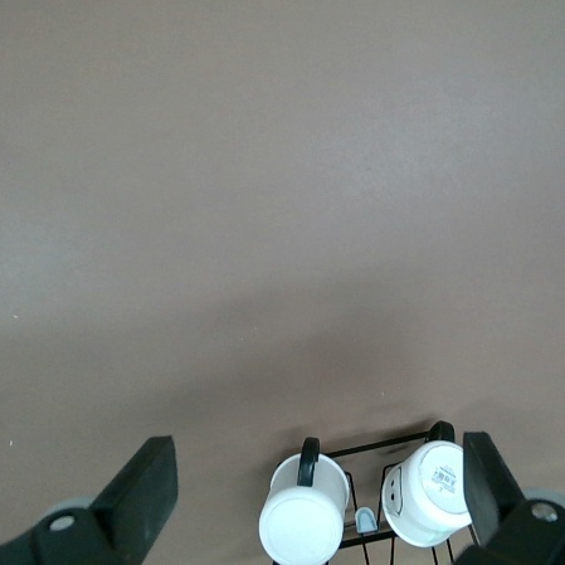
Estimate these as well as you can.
Camera view: the cup at pixel column 308, row 495 left or right of the gripper? Tell me briefly.
Left!
Along the direction of approach, how far does the cup at pixel column 308, row 495 lie ahead of the tips? A rough figure will do. Tell me briefly.
About 12 inches, forward only.
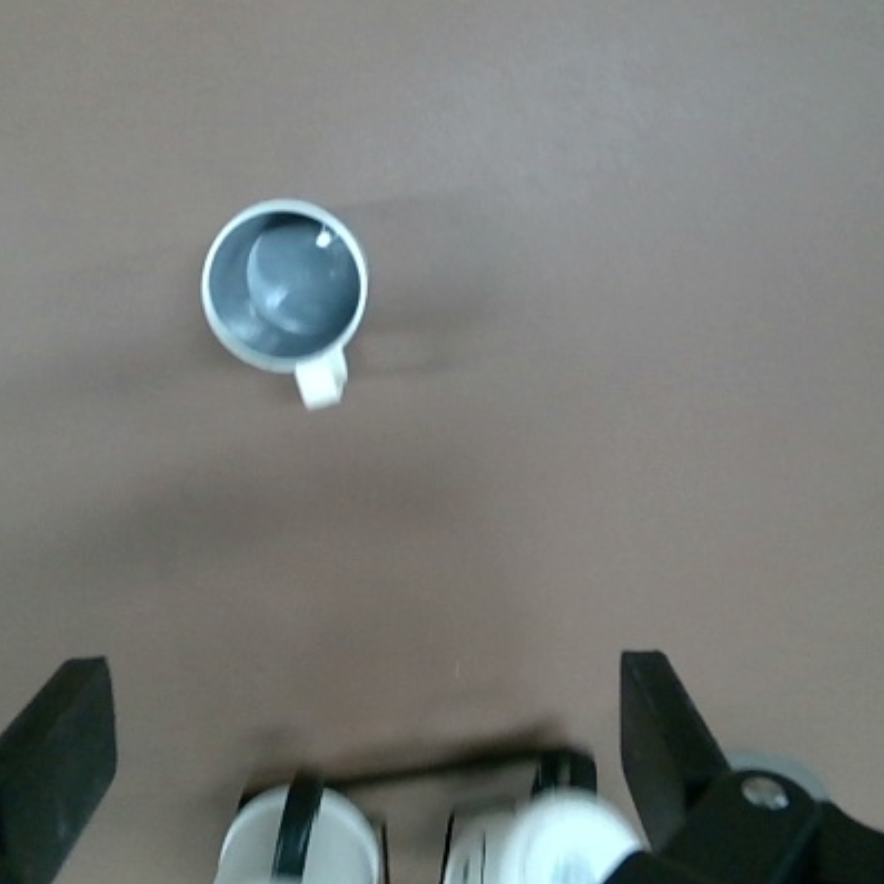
Camera view: the cup at pixel column 288, row 272 left or right of the gripper? Tell me briefly.
Left!
Along the direction of approach, how far does the cup at pixel column 288, row 272 lie ahead of the tips? A rough figure will do. Tell me briefly.
About 15 inches, forward only.
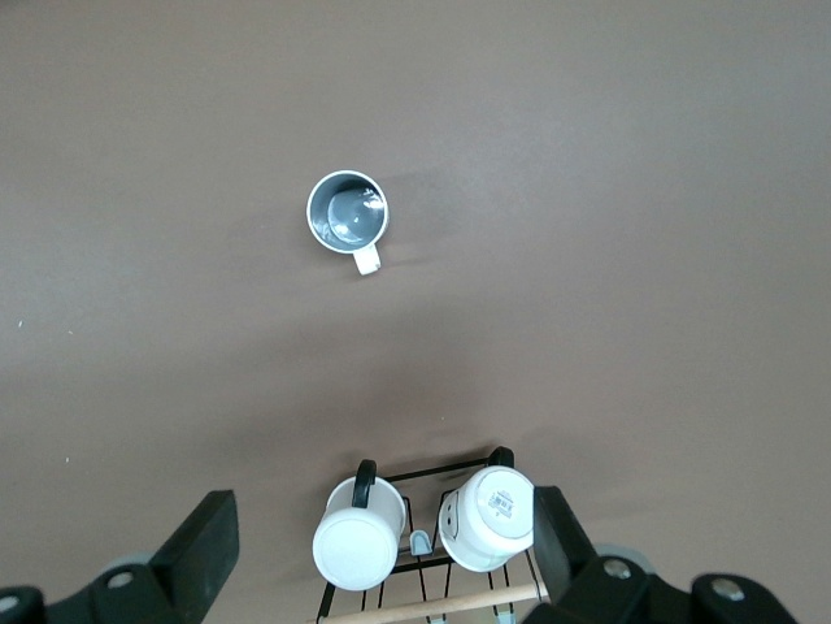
Camera view: the cup at pixel column 486, row 519 left or right of the gripper? Tell me briefly.
Right!
Along the direction of approach, how far does the cup at pixel column 486, row 519 lie ahead of the tips? A rough figure will do. Tell me briefly.
About 13 inches, forward only.
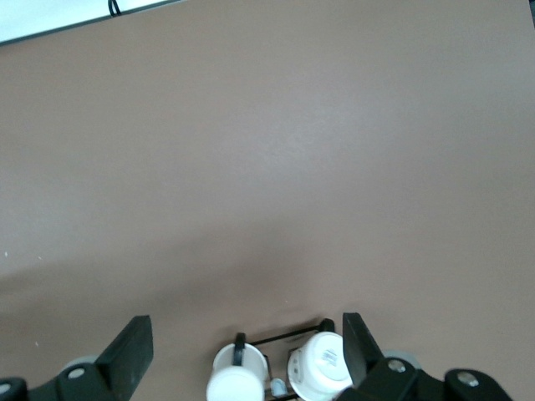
Camera view: the cup at pixel column 238, row 376 left or right of the gripper? Tell me briefly.
Left!
Along the direction of approach, how far does the cup at pixel column 238, row 376 lie ahead of the tips? A rough figure will do. Tell me briefly.
About 12 inches, forward only.
